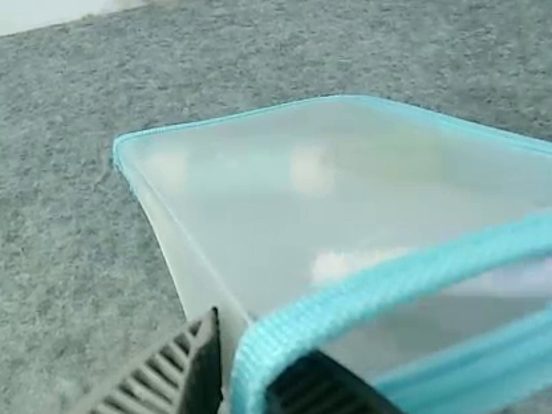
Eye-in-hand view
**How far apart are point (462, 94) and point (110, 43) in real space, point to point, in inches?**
7.6in

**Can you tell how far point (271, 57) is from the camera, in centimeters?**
31.5cm

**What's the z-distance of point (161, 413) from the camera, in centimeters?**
9.4cm

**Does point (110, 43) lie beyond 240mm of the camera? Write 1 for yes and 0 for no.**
1

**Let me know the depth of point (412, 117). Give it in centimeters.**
26.1cm

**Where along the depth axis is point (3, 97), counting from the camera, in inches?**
12.2in

